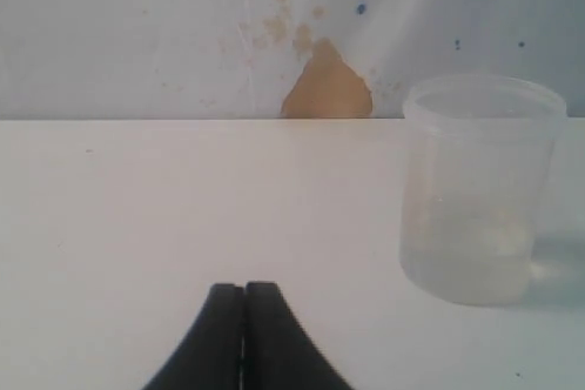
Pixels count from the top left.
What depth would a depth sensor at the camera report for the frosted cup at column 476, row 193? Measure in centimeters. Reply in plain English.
The range from the camera to the frosted cup at column 476, row 193 is 36.7 centimetres.
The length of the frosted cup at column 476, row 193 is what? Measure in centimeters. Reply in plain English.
A ruler laid along the frosted cup at column 476, row 193 would read about 16.0 centimetres.
